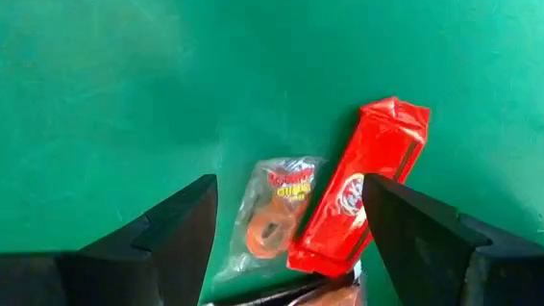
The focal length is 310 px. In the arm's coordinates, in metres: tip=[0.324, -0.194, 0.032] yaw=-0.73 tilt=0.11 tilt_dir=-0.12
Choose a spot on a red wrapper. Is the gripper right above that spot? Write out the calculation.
Red wrapper: at (389, 137)
Where the gripper would land: (282, 150)
Gap right in the image ≈ 0.047 m
Gap up in the image ≈ 0.009 m
Image right, in the arm's axes = (cos(yaw), sin(yaw)) = (cos(-0.73), sin(-0.73)) = (0.745, -0.667)
Image up, in the arm's axes = (-sin(yaw), cos(yaw)) = (0.667, 0.745)
Move = gap right × image right + gap up × image up = 0.047 × (0.745, -0.667) + 0.009 × (0.667, 0.745) = (0.041, -0.025) m
Goal = tip + move = (0.324, -0.194) + (0.041, -0.025) = (0.365, -0.219) m
Distance to move = √(0.041² + (-0.025)²) = 0.048 m
Lined up (within 0.02 m)? 0.048 ≥ 0.02, so no
